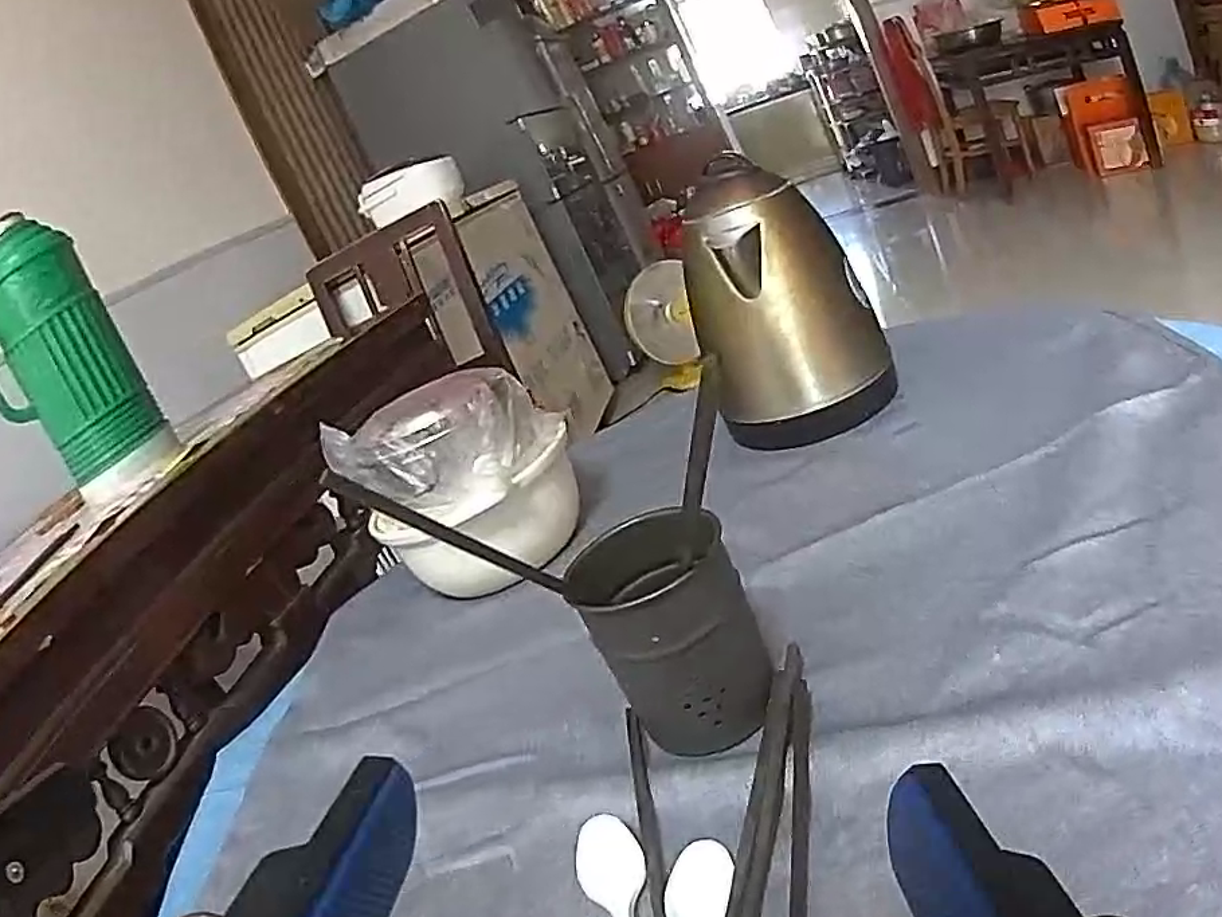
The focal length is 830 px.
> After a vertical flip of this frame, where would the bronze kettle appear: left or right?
right
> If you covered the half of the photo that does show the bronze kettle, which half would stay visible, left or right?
left
